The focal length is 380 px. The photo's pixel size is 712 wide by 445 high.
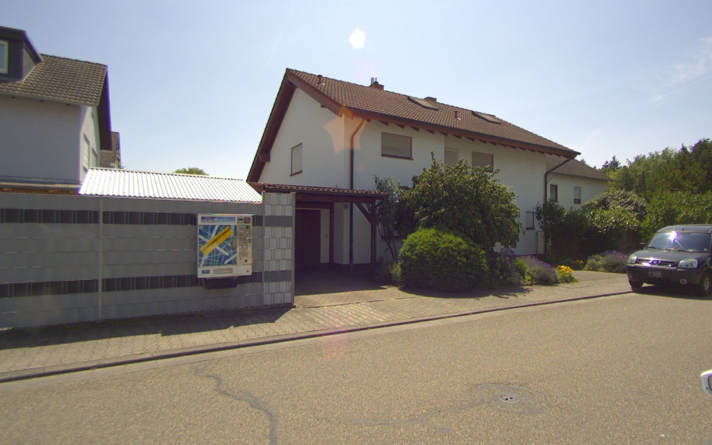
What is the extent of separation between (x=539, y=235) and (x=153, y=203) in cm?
1916

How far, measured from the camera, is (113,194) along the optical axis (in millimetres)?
6205

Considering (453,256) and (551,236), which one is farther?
(551,236)

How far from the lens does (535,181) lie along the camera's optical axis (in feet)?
65.5

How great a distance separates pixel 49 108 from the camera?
13374mm

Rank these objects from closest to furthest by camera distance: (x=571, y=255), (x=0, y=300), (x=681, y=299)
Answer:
(x=0, y=300)
(x=681, y=299)
(x=571, y=255)

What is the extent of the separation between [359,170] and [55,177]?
10853 mm

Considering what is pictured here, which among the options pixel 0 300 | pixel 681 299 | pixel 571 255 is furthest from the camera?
pixel 571 255

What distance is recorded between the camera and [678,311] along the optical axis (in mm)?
7195

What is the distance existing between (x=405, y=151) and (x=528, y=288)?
730 centimetres

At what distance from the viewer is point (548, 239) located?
19123 millimetres

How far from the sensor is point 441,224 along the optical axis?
32.9 ft

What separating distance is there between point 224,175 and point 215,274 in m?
3.41

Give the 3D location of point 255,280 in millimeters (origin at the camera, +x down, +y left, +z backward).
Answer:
(1021, 1831, -6848)

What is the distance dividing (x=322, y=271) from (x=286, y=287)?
575cm

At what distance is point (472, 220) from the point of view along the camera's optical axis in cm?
1003

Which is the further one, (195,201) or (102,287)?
(195,201)

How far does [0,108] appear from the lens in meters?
12.7

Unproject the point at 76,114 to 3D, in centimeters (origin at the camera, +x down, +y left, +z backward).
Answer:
(-380, 1024, -1376)

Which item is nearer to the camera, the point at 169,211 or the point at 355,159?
the point at 169,211

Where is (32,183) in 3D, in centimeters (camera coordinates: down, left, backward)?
(-131, 1135, -1315)

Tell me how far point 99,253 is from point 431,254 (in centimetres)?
669

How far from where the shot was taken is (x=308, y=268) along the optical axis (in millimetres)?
13743
